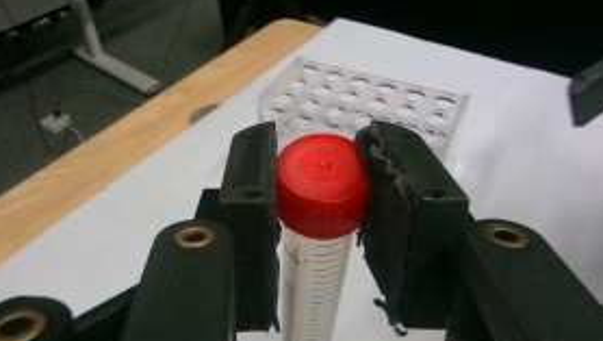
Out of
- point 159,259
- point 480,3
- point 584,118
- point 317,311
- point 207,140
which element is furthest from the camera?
point 480,3

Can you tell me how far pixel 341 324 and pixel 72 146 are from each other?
1330 millimetres

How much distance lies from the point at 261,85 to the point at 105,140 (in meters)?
0.18

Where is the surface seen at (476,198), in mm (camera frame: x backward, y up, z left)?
(-399, -23, -144)

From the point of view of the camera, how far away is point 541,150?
44.0cm

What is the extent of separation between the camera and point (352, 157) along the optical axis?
92 millimetres

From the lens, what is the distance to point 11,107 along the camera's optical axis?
1.59m

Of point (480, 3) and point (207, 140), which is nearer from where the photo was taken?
point (207, 140)

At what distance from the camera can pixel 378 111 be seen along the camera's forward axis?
374mm

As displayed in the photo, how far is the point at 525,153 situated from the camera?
1.441ft

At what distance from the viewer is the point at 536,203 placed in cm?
39.4

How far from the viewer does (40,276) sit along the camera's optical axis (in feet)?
1.13

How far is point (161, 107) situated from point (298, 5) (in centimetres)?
114.9

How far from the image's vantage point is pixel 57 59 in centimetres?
182.6

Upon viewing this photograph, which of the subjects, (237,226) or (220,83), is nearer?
(237,226)

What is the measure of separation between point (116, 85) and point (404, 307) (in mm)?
1759

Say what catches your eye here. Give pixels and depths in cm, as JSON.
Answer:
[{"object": "red cap", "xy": [322, 192], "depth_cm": 8.5}]

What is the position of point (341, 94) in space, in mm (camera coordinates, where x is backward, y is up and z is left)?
(-396, 64, -33)
